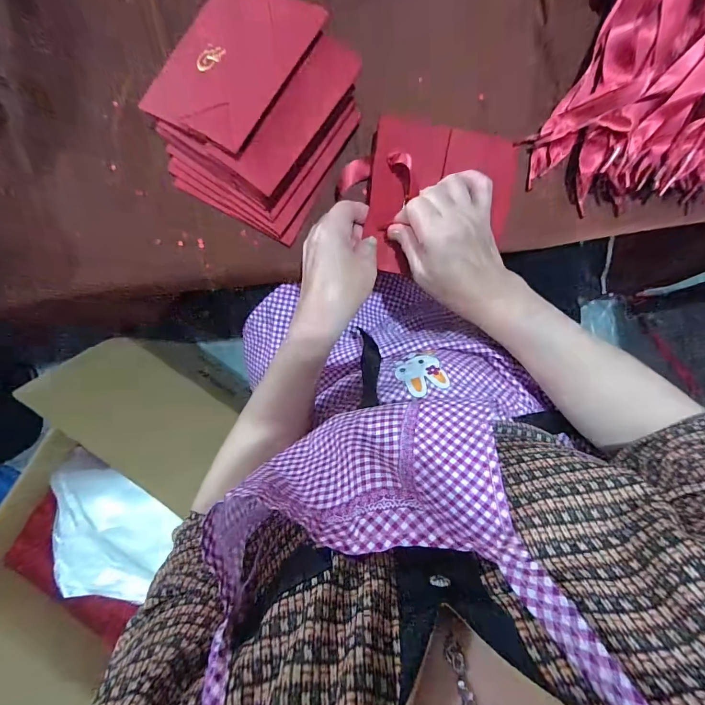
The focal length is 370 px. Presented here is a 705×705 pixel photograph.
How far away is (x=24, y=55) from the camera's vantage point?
15.57 inches

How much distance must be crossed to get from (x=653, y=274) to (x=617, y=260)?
0.065 metres

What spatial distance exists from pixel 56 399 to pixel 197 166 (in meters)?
0.345

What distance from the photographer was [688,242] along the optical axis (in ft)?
1.908

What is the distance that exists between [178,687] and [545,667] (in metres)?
0.160

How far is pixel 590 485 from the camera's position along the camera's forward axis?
0.680ft

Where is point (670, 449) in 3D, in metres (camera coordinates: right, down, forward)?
(0.238, 0.072, 0.275)

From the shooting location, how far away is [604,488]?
205mm

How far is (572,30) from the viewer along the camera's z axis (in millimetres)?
369

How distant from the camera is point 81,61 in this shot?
1.276 ft

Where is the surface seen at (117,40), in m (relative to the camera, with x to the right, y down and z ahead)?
(-0.244, -0.323, 0.390)

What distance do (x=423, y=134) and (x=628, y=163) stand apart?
0.184 meters

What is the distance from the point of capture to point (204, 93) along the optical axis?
33.2cm

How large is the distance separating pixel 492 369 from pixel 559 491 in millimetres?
174

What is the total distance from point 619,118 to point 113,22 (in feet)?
1.660

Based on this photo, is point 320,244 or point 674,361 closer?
point 320,244

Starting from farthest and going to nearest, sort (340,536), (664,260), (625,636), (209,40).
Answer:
(664,260) > (209,40) > (340,536) > (625,636)

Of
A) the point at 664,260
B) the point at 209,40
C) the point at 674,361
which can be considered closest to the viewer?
the point at 209,40

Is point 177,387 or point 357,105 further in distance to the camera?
point 177,387

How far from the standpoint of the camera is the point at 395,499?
19.9cm

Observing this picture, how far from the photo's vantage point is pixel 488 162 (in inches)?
14.17

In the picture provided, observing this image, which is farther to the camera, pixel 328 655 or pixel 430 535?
pixel 430 535

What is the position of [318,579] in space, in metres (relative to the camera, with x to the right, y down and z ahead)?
(-0.017, 0.110, 0.178)
